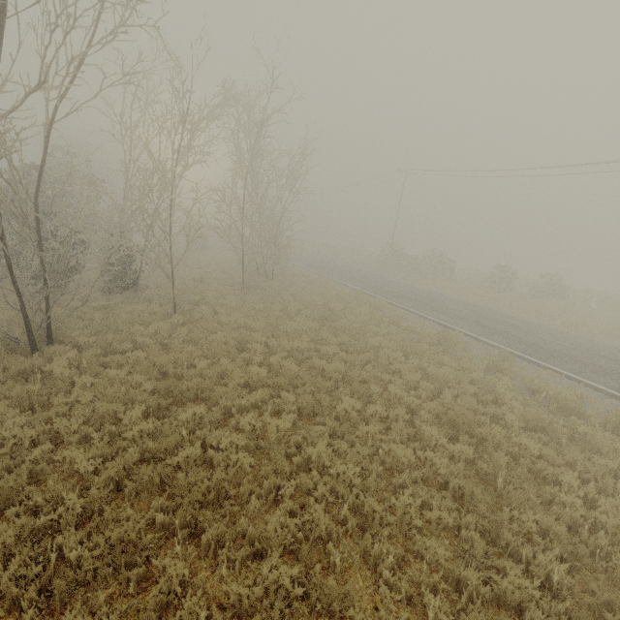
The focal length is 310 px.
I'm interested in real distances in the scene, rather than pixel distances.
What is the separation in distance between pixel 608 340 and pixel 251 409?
2078cm

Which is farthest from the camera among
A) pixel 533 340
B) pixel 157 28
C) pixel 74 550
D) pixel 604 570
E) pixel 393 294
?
pixel 393 294

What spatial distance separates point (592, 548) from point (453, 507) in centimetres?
195

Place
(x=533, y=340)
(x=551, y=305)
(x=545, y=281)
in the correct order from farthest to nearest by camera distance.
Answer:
(x=545, y=281), (x=551, y=305), (x=533, y=340)

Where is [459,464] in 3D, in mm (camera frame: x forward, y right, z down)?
(6324, 3053, 3152)

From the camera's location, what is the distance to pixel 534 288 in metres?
28.0

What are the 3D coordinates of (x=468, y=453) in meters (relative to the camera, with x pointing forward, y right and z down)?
(6.79, 3.47, 3.15)

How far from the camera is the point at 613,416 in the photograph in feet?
30.9

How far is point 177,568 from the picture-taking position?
3943mm

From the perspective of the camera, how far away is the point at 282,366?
32.9 feet

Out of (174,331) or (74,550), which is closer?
(74,550)

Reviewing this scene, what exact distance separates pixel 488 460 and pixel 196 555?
18.6 feet

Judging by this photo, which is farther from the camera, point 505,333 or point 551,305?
point 551,305

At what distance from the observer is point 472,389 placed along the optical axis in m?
9.95

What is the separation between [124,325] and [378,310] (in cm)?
1307

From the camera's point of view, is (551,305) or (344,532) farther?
(551,305)

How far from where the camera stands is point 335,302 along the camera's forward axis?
1886 cm

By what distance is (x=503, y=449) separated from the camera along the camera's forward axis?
709cm

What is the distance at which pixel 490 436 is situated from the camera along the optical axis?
7.32 meters

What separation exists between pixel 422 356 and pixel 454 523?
7632 mm

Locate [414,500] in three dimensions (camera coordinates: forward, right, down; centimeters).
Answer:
(549, 185, 337)
